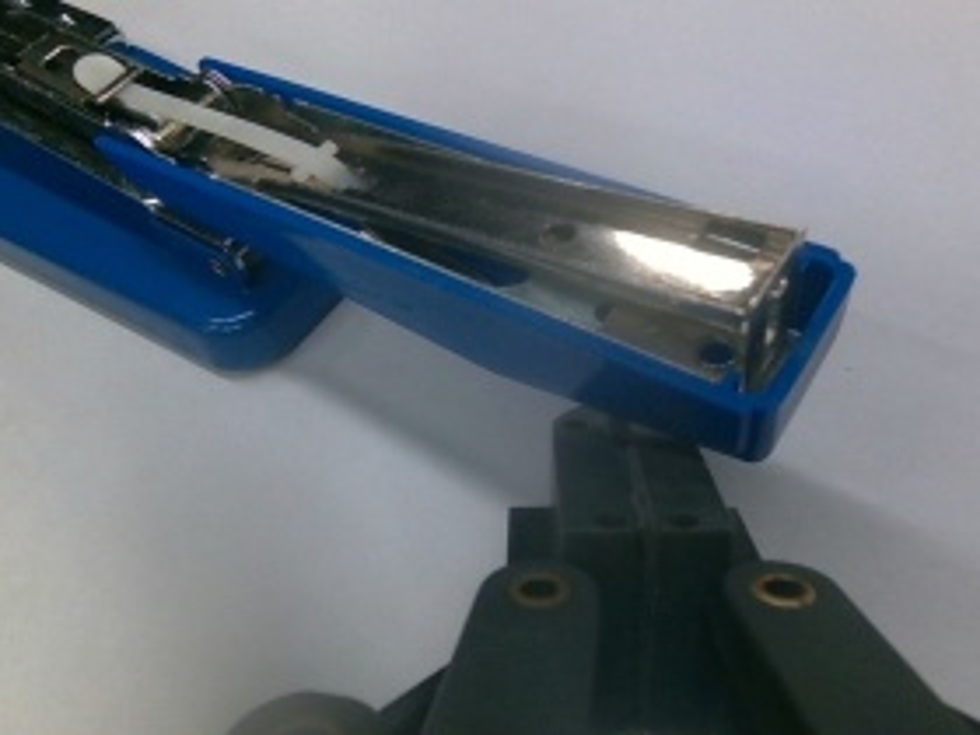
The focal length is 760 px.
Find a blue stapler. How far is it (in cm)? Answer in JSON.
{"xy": [218, 201], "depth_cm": 11.2}
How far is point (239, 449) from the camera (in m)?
0.124
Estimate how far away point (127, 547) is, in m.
0.116
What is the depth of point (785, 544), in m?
0.108
